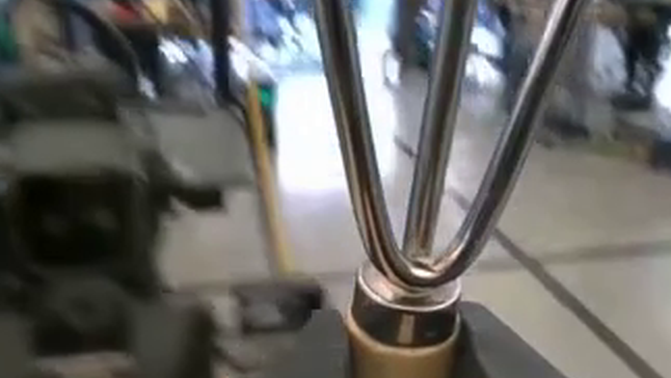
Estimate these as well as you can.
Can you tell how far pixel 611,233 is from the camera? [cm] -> 321.4
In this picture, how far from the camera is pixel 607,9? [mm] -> 4495
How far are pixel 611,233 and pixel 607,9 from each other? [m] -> 1.946
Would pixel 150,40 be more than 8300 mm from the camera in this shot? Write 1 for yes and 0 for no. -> 0
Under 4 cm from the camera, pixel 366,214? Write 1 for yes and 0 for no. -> 0
